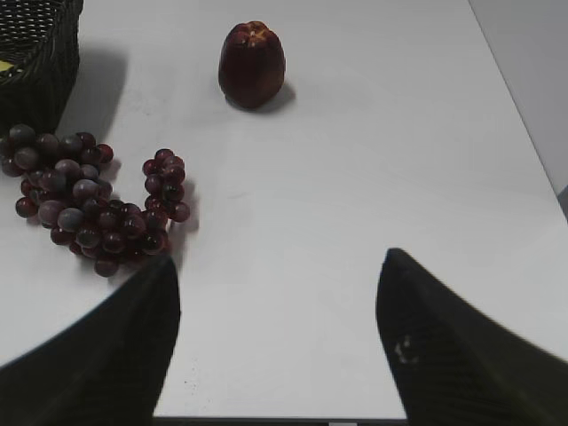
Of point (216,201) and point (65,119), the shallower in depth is point (216,201).
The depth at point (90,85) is 20.1 inches.
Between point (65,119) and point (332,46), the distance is 12.8 inches.
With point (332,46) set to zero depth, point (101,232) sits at -8.4 inches.
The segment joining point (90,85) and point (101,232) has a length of 9.7 inches.
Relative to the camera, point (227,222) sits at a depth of 15.5 inches.
